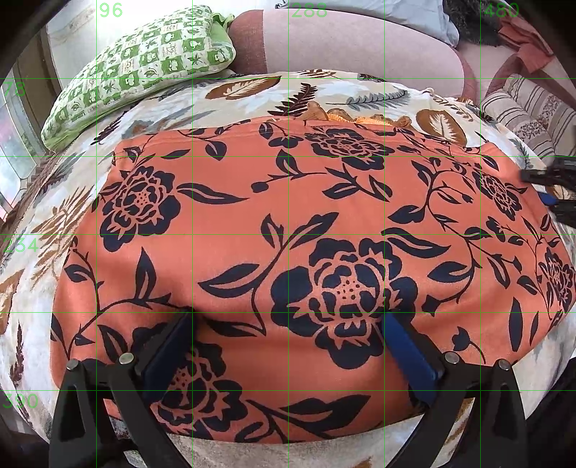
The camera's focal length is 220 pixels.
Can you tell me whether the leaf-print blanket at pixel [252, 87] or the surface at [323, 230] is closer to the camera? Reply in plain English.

Going with the surface at [323, 230].

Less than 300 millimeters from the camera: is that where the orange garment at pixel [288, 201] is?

yes

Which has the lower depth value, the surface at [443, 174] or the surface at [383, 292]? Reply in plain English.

The surface at [383, 292] is closer.

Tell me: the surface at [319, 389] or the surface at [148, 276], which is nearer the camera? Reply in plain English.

The surface at [319, 389], it seems.

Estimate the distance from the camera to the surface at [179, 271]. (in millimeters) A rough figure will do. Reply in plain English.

Its depth is about 110 millimeters.

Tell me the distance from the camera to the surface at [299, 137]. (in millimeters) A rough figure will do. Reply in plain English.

Depth: 182 millimeters.

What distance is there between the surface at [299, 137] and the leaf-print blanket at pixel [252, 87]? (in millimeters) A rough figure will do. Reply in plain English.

Looks like 269 millimeters.

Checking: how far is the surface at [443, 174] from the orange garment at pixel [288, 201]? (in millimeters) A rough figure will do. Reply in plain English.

It's about 146 millimeters.

